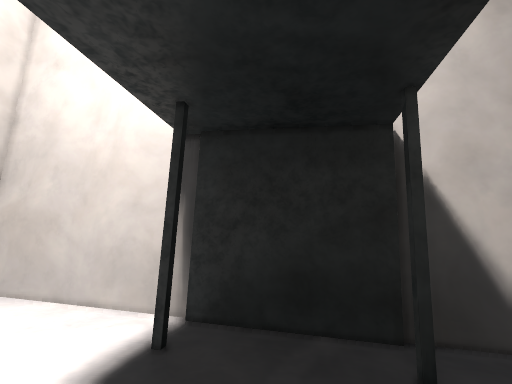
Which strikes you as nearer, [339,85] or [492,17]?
[339,85]

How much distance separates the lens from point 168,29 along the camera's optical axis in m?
0.689

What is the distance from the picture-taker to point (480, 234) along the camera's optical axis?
107.9 centimetres

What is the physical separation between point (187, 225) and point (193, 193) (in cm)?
17.4

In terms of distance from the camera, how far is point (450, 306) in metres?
1.055

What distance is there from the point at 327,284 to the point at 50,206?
5.410ft

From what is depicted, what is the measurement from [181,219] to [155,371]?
71.2 centimetres

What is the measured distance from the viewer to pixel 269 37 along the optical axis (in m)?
0.702

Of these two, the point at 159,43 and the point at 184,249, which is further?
the point at 184,249

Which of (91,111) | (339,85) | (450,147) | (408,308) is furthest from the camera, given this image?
(91,111)

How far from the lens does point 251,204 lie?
1.250 metres

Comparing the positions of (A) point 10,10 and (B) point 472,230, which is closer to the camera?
(B) point 472,230

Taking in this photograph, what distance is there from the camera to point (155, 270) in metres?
1.326

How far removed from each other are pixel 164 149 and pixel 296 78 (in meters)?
0.887

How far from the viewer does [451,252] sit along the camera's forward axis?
1088mm

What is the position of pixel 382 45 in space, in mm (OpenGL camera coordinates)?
(359, 416, -713)

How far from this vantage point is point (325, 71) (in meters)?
0.835

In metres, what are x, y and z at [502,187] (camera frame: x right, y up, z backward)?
(1.075, 0.020, -1.094)

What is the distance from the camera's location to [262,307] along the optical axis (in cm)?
115.6

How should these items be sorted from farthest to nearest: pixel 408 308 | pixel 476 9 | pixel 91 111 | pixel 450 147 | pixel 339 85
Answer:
pixel 91 111, pixel 450 147, pixel 408 308, pixel 339 85, pixel 476 9

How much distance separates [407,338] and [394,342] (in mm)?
76

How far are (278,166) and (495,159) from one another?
3.163 feet

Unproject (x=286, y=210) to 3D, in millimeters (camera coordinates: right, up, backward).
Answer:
(147, -89, -1212)
